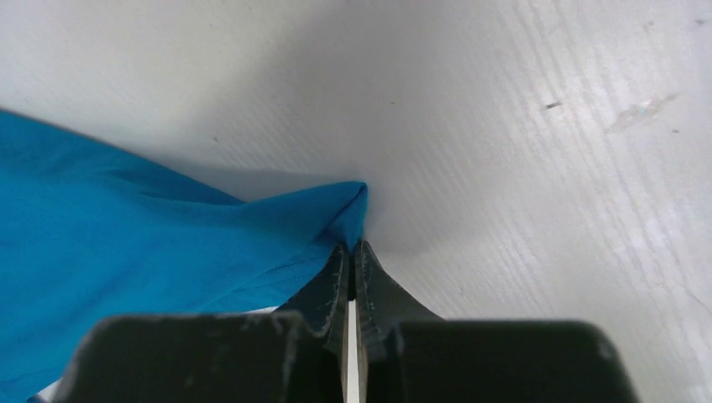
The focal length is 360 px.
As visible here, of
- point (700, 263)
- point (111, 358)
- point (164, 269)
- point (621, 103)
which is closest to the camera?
point (111, 358)

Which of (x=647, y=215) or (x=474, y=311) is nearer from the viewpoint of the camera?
(x=647, y=215)

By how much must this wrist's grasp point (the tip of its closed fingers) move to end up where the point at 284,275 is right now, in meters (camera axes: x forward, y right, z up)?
(0.009, -0.029, -0.015)

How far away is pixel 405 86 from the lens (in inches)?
4.54

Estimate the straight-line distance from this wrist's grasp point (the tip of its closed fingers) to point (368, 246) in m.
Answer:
0.014

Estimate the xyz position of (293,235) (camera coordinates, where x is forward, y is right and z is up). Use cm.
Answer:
(14.6, -2.4, -1.4)

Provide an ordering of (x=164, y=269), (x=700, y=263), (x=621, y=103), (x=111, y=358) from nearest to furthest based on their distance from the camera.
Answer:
1. (x=111, y=358)
2. (x=621, y=103)
3. (x=700, y=263)
4. (x=164, y=269)

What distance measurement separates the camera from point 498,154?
12.1 cm

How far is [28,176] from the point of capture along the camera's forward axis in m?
0.151

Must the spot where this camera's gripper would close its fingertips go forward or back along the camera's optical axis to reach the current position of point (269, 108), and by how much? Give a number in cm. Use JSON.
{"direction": "back", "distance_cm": 2.1}

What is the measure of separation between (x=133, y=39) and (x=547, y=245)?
16.6cm

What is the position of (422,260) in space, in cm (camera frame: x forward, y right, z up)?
(15.1, 2.9, -2.5)

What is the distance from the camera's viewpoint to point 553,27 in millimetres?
99

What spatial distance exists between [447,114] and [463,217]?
40mm

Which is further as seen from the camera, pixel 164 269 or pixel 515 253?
pixel 164 269

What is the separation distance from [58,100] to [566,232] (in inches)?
7.94

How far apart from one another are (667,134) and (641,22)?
3.5 centimetres

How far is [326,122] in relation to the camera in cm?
12.7

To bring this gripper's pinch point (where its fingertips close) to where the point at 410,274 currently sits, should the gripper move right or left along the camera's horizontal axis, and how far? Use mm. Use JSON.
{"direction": "right", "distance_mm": 26}

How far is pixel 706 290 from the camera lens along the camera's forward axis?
0.133m

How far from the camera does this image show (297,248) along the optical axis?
0.149 m

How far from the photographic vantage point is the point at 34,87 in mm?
143

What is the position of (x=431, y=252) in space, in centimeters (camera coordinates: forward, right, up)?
(14.7, 3.1, -2.1)

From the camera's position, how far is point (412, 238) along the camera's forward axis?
146 mm

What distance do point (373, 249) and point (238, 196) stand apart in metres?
0.061

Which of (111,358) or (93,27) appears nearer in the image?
(111,358)
